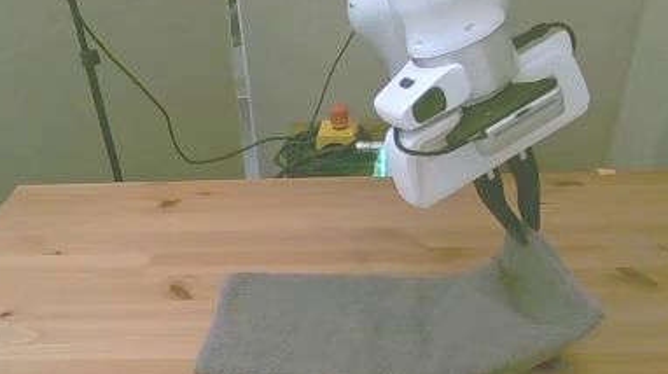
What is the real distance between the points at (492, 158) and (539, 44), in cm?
11.0
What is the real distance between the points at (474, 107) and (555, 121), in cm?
9.3
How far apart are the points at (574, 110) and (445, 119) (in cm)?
14.1
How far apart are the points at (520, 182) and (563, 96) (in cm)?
8.8
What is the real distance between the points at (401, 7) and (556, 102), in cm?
17.9
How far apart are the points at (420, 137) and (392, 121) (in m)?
0.028
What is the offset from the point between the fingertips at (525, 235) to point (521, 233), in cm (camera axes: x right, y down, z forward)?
-0.8, -0.2, -1.6
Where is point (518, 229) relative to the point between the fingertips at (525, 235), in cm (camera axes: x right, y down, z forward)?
-1.2, -0.5, -1.9
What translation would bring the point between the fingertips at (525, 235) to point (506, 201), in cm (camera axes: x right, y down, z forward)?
-2.9, -3.2, -3.5
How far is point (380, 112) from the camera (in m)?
0.615
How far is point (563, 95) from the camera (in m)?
0.634
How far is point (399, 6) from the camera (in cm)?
56.3
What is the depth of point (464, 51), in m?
0.562
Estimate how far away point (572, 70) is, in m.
0.628
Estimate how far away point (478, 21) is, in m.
0.557
